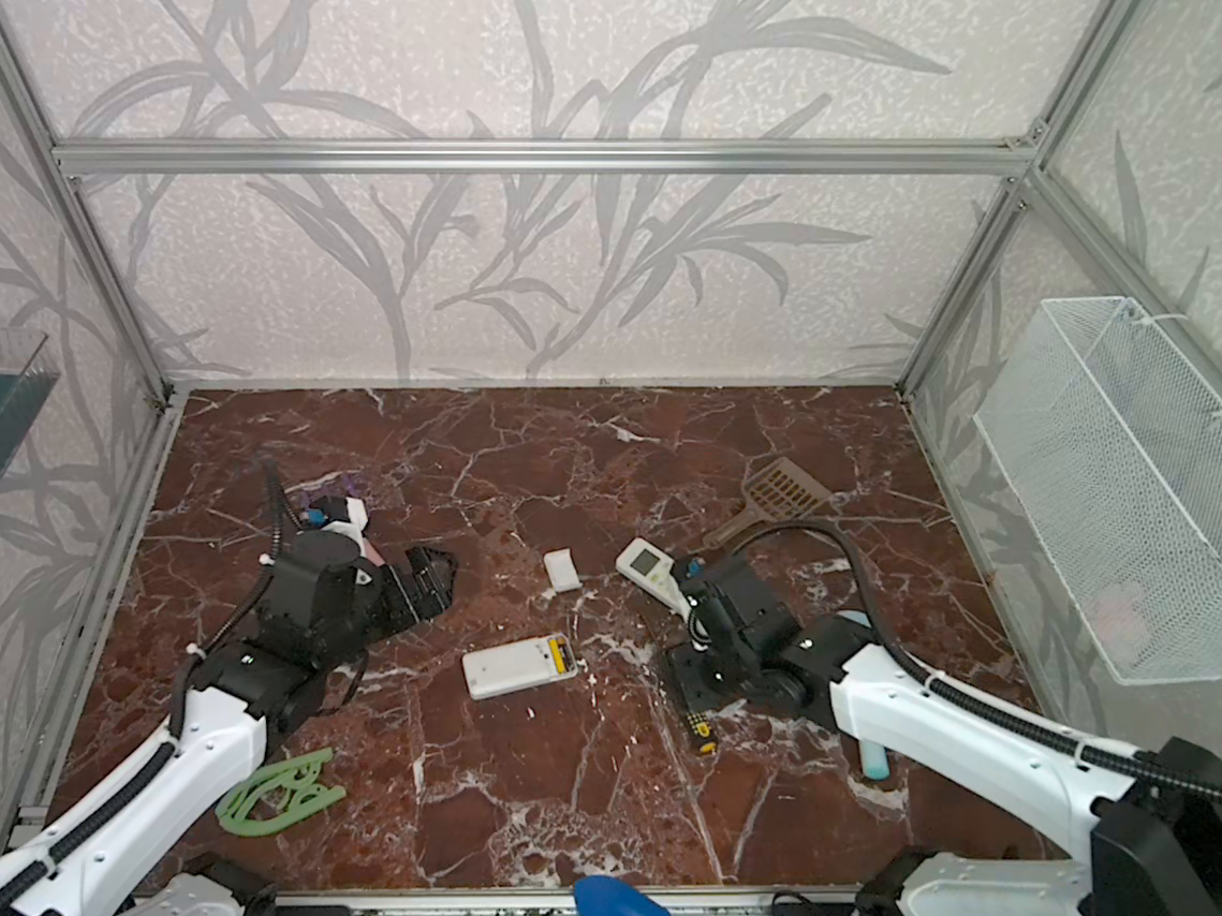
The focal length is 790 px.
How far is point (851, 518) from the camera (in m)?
1.093
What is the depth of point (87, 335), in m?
1.096
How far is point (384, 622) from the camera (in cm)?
73.3
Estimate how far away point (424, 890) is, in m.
0.798
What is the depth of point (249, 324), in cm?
120.3
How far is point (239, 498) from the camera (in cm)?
111.8
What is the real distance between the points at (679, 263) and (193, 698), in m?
0.865
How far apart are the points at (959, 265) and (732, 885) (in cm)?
87.5
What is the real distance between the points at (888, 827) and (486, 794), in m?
0.427
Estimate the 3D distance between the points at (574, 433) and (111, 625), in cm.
68.0
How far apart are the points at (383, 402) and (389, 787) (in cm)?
58.3
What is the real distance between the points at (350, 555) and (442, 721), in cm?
34.4
